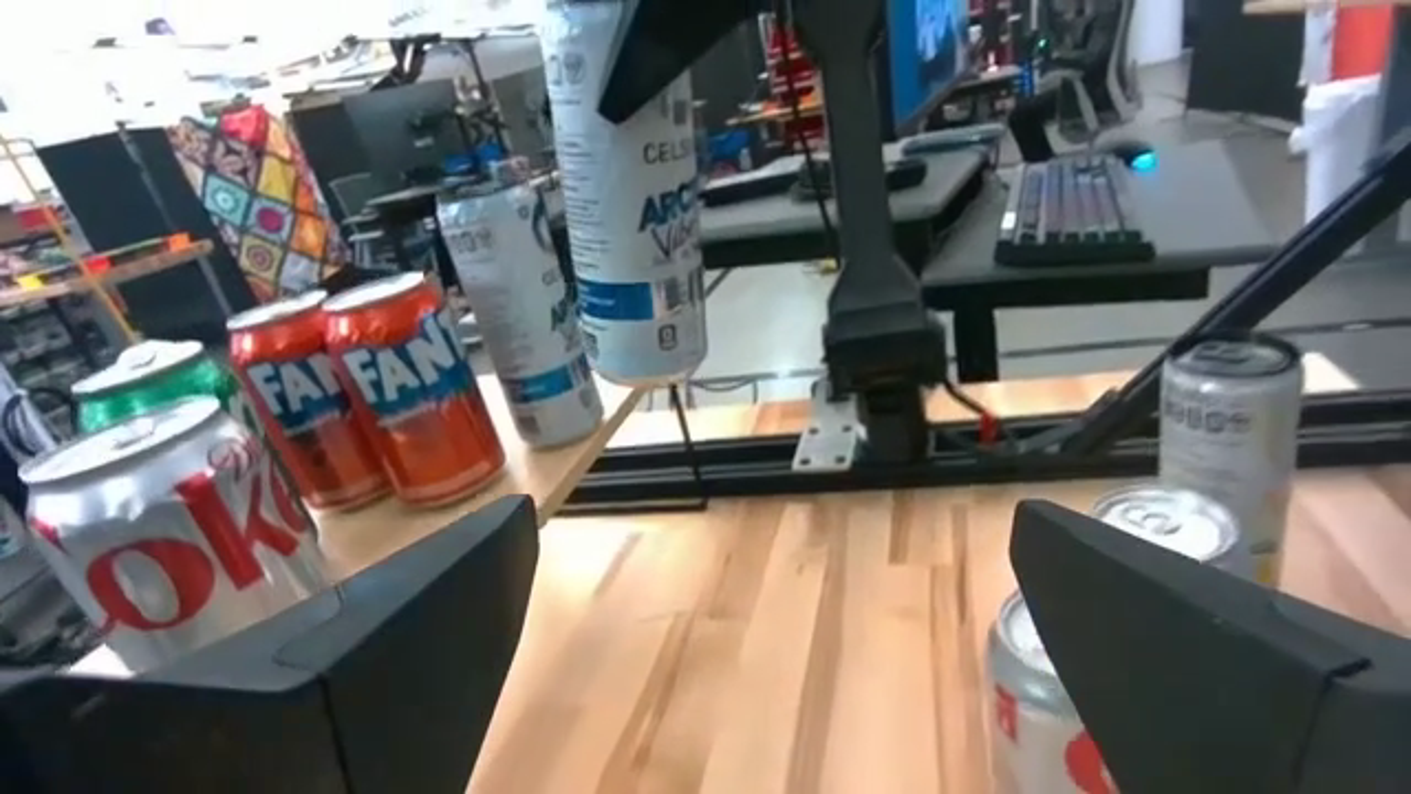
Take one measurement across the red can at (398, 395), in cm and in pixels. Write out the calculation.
True size ≈ 6.2 cm
Edge pixels: (356, 412), (469, 369)
Size in the image = sqrt((469 - 356)^2 + (412 - 369)^2) = 121 px
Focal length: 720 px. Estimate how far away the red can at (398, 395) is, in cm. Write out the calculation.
Distance = focal length * true size / size in the image = 720 * 6.2 / 121 = 36.9 cm
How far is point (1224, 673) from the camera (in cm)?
6.8
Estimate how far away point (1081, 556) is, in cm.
8.9
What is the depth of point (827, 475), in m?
0.59
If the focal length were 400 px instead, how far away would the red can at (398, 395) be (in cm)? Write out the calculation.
Distance = focal length * true size / size in the image = 400 * 6.2 / 121 = 20.5 cm
